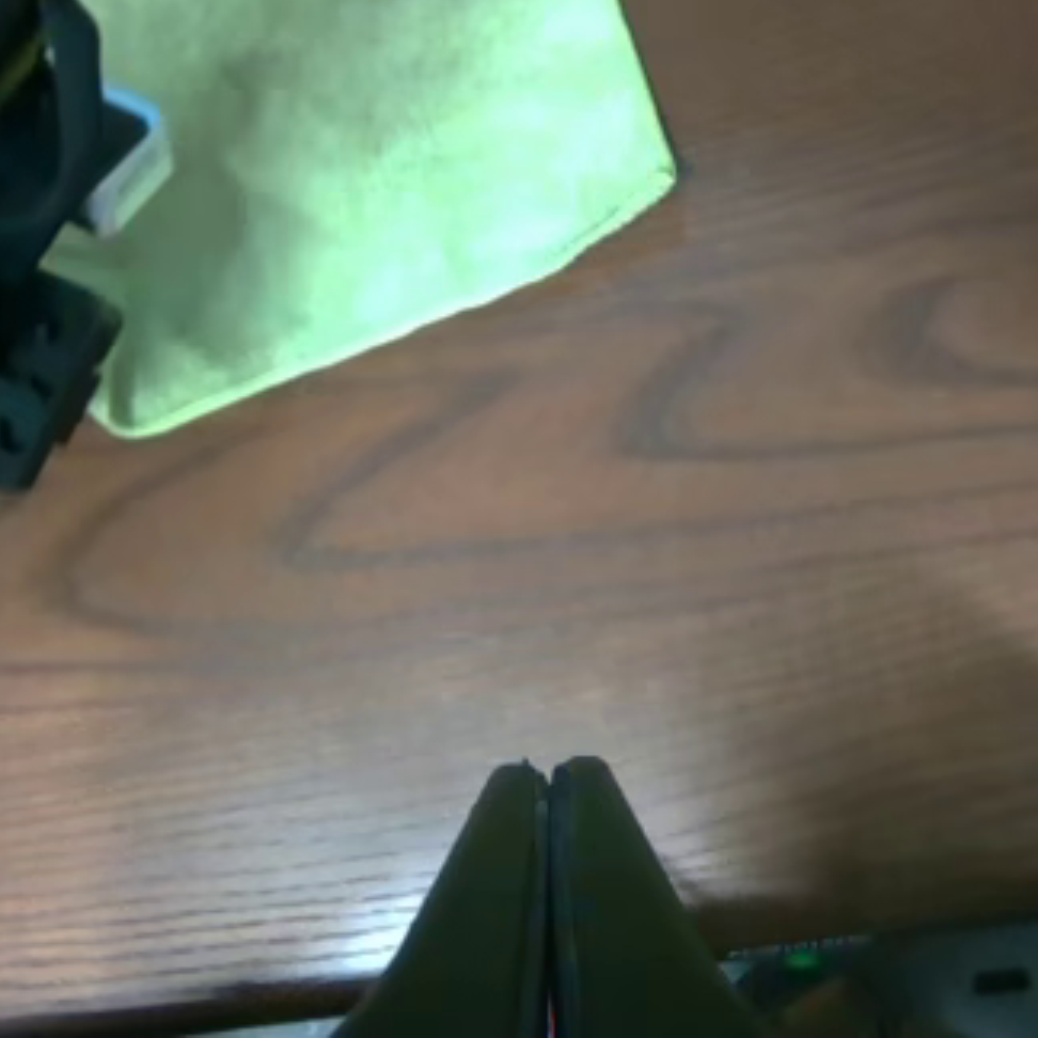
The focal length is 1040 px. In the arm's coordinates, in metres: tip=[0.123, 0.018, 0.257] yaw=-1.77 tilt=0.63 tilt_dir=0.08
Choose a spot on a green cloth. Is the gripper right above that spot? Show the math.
Green cloth: pixel (370, 40)
Going straight down, the gripper lands at: (693, 693)
Error right in the picture ≈ -0.123 m
Error up in the picture ≈ 0.255 m
Picture right, in the arm's axes = (cos(yaw), sin(yaw)) = (cos(-1.77), sin(-1.77)) = (-0.198, -0.980)
Picture up, in the arm's axes = (-sin(yaw), cos(yaw)) = (0.980, -0.198)
Move = error right × picture right + error up × picture up = -0.123 × (-0.198, -0.980) + 0.255 × (0.980, -0.198) = (0.274, 0.070) m
Goal = tip + move = (0.123, 0.018) + (0.274, 0.070) = (0.397, 0.088) m
Distance to move = √(0.274² + 0.070²) = 0.283 m
Lined up (within 0.02 m)? 0.283 ≥ 0.02, so no
